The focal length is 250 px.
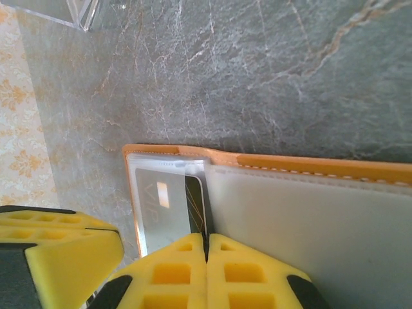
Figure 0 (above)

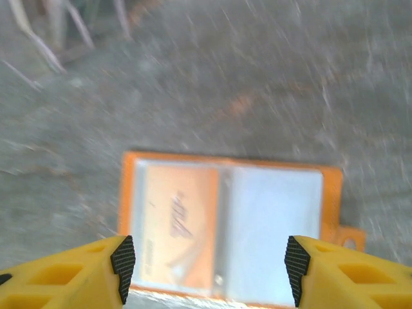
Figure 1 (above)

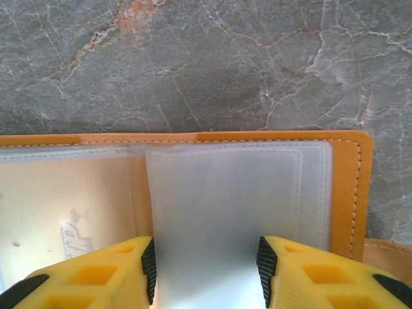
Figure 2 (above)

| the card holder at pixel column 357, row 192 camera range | 8.4 centimeters |
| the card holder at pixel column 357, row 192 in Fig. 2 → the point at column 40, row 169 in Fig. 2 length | 11.0 centimeters |
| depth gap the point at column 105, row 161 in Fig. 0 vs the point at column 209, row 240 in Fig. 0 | 12.0 centimeters |
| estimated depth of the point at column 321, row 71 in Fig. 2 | 8.3 centimeters |
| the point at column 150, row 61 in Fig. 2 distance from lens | 8.7 centimeters |
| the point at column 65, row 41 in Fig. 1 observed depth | 21.2 centimeters |
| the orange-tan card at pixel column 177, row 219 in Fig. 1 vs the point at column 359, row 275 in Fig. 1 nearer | the point at column 359, row 275 in Fig. 1 |
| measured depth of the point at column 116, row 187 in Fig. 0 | 19.8 centimeters |
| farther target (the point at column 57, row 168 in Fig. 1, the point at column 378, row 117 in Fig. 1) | the point at column 57, row 168 in Fig. 1 |
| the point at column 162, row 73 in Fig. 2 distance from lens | 8.8 centimeters |
